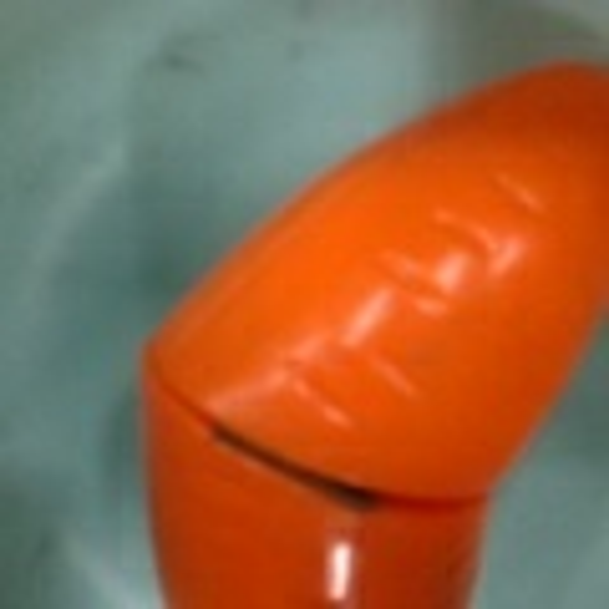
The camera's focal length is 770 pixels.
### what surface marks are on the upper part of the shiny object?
Short diagonal grooves or ridges

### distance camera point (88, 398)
0.098 metres

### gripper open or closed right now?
Can't tell from this view

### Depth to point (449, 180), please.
0.067 metres

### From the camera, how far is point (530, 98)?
0.071 metres

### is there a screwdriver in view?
No, there's no screwdriver in view.

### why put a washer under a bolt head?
It spreads the clamping load and protects the surface underneath.

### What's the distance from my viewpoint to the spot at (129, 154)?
0.086 metres

